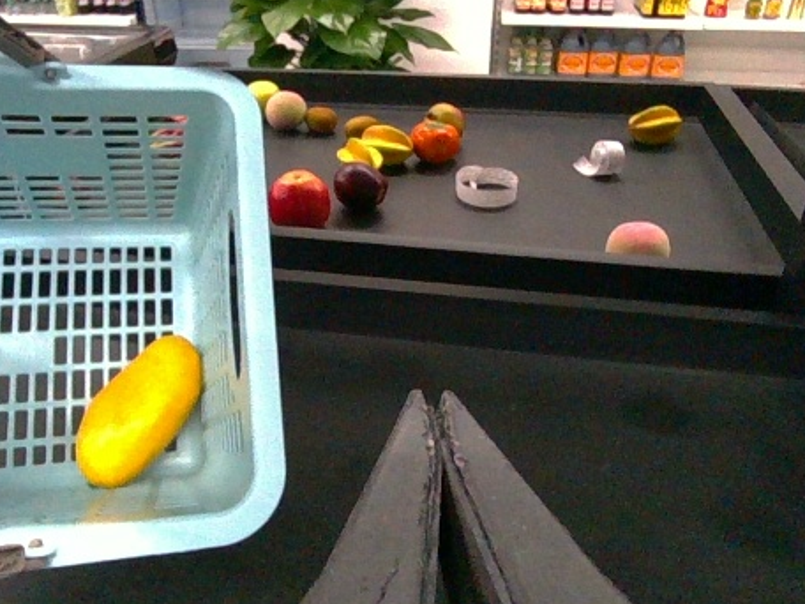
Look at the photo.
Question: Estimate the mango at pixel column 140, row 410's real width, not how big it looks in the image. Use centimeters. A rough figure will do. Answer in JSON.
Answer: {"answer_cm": 7}

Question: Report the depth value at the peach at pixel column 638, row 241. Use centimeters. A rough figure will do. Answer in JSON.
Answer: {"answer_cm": 92}

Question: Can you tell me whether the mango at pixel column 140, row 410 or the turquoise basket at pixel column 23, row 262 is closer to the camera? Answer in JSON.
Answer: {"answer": "mango"}

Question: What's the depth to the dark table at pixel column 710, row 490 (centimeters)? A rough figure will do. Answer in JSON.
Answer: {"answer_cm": 63}

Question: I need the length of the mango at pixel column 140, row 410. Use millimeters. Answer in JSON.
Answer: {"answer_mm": 117}

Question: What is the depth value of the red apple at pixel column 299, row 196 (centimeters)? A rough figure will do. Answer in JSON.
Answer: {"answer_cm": 100}

